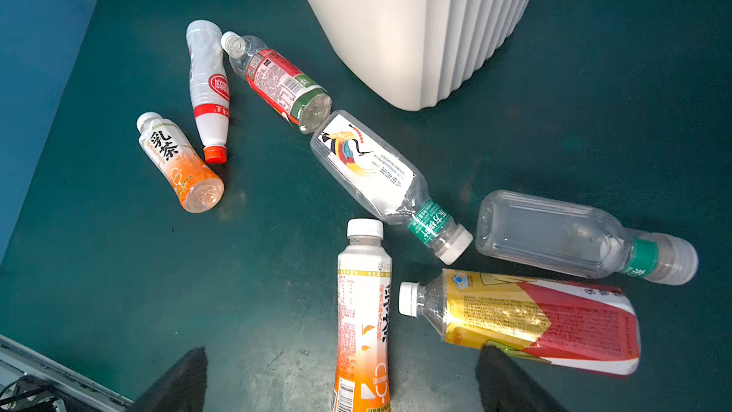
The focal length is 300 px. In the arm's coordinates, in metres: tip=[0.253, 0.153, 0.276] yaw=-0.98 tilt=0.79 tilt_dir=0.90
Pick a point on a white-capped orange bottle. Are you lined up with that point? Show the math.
White-capped orange bottle: pixel (362, 396)
Where the gripper would land if lowered straight down: (399, 308)
Gap right in the picture ≈ -0.037 m
Gap up in the picture ≈ -0.071 m
Picture right, in the arm's axes = (cos(yaw), sin(yaw)) = (cos(-0.98), sin(-0.98)) = (0.557, -0.830)
Picture up, in the arm's axes = (-sin(yaw), cos(yaw)) = (0.830, 0.557)
Move = gap right × picture right + gap up × picture up = -0.037 × (0.557, -0.830) + (-0.071) × (0.830, 0.557) = (-0.080, -0.009) m
Goal = tip + move = (0.253, 0.153) + (-0.080, -0.009) = (0.173, 0.144) m
Distance to move = √((-0.080)² + (-0.009)²) = 0.081 m
Lined up (within 0.02 m)? 0.081 ≥ 0.02, so no
